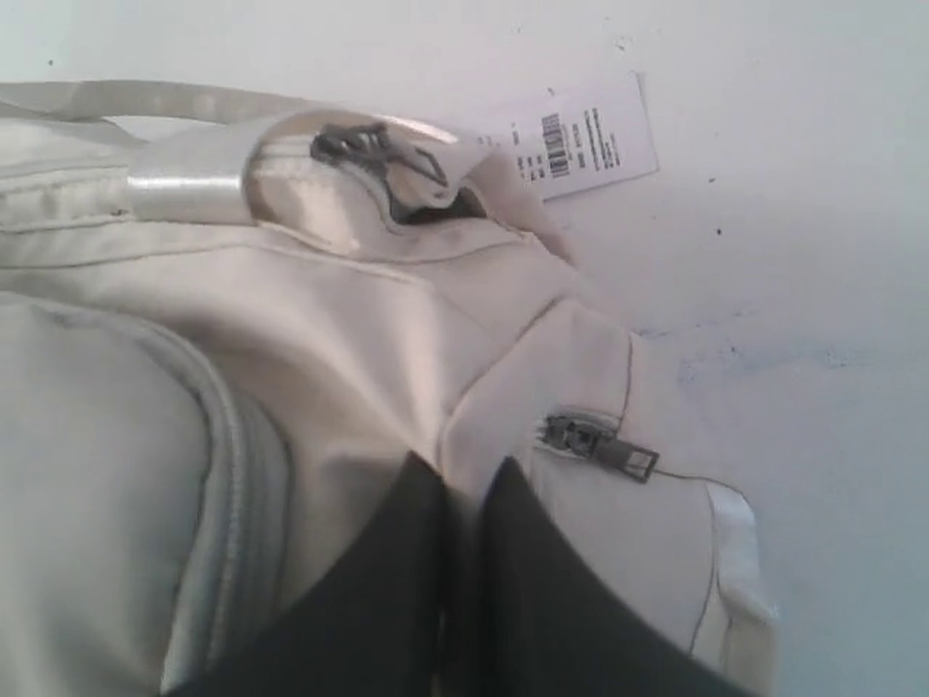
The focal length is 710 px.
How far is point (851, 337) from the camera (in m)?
0.276
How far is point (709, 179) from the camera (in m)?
0.301
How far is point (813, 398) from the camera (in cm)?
27.7
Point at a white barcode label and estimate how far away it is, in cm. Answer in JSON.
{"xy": [574, 138], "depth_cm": 32.3}
